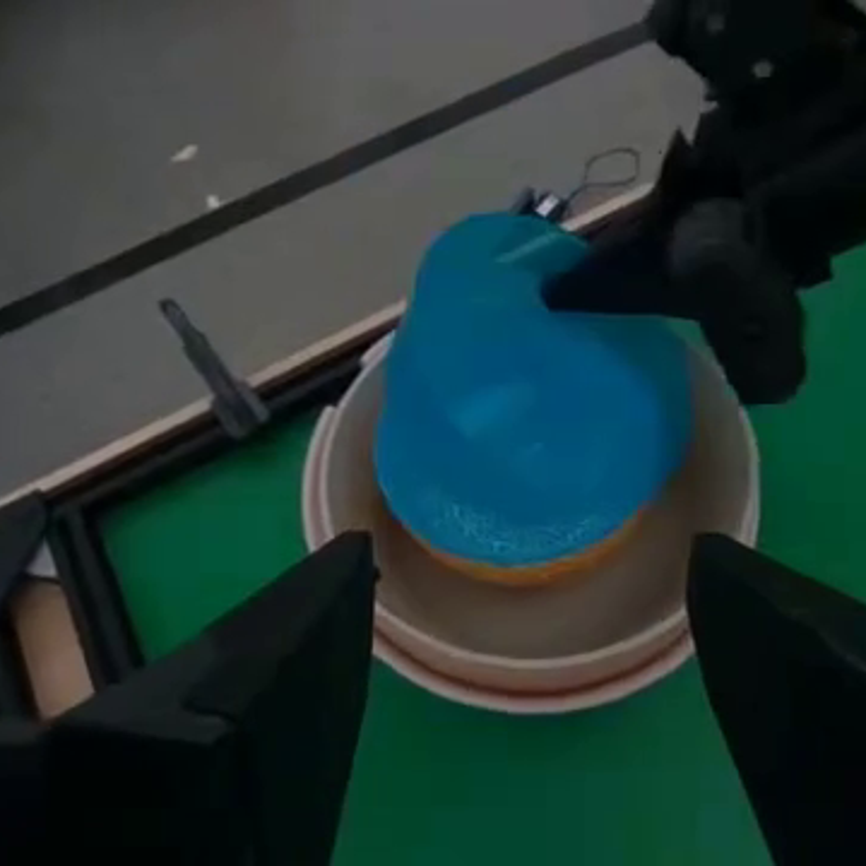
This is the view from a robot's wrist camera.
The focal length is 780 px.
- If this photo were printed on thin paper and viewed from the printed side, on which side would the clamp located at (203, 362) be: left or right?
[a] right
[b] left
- [b] left
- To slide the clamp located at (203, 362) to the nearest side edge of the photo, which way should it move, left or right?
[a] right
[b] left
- [b] left
